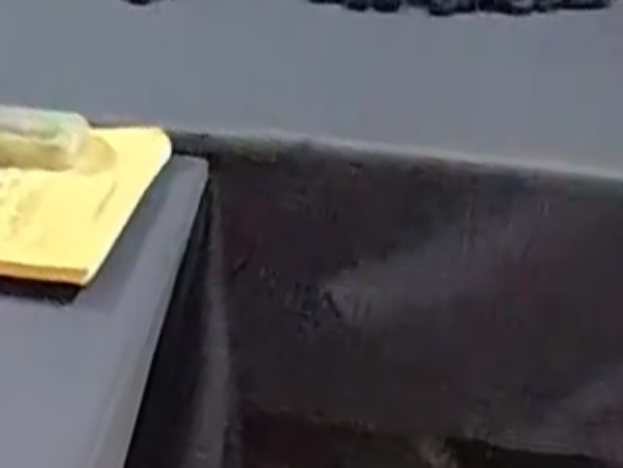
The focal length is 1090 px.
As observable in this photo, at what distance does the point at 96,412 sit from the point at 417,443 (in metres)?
0.409

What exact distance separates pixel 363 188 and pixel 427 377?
18.6 cm

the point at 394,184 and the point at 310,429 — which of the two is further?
the point at 310,429

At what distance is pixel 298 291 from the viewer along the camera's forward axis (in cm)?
72.8

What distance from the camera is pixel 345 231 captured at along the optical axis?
2.211 ft

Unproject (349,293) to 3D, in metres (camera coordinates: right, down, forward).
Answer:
(0.025, 0.039, 0.724)

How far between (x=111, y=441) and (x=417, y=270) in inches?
11.51

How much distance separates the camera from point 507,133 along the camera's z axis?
1064 mm

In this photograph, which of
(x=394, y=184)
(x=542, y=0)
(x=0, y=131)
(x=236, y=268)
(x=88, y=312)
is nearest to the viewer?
(x=88, y=312)

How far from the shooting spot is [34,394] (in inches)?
18.03

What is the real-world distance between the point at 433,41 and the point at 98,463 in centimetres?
51.8

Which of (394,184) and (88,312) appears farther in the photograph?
(394,184)

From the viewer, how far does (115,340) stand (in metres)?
0.488

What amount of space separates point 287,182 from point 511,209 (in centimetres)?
13.0

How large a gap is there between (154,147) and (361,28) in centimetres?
30.3

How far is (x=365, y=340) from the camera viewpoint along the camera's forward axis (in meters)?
0.751

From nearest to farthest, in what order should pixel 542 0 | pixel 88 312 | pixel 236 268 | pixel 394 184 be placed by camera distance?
pixel 88 312 → pixel 394 184 → pixel 236 268 → pixel 542 0

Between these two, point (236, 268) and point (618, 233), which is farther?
point (236, 268)

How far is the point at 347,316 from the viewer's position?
2.428ft

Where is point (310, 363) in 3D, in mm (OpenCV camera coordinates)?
(-1, 92, 780)

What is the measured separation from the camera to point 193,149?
0.635 m

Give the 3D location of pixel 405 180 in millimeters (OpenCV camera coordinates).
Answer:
(54, -31, 624)

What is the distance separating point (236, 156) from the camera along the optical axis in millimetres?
631
